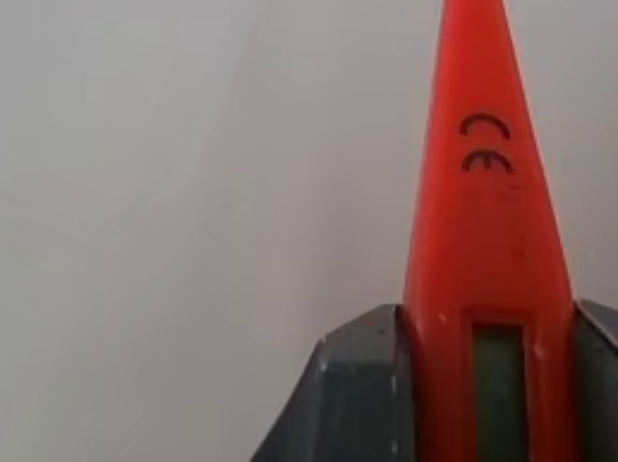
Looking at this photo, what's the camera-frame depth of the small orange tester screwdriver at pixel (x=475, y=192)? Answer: around 9.1 centimeters
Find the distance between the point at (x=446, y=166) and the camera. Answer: around 9.3 centimeters
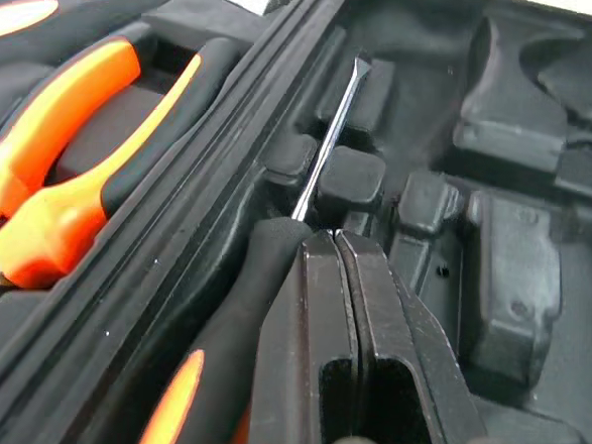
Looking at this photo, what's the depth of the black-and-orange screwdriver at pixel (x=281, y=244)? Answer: around 9.4 centimeters
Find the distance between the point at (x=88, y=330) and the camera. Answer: around 7.6 centimeters
